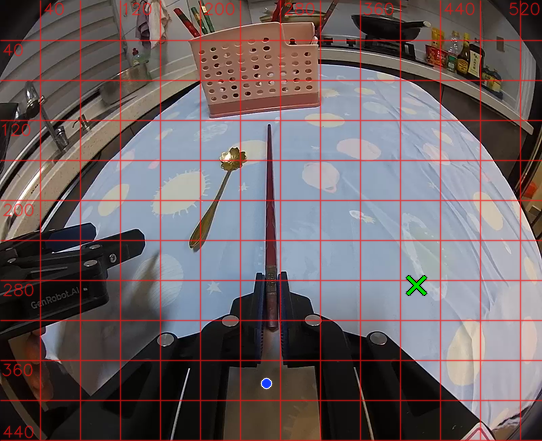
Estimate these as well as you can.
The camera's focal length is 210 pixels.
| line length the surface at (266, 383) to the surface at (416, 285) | 4.4 in |
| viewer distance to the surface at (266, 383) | 3.6 in |
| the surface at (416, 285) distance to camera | 4.4 in |
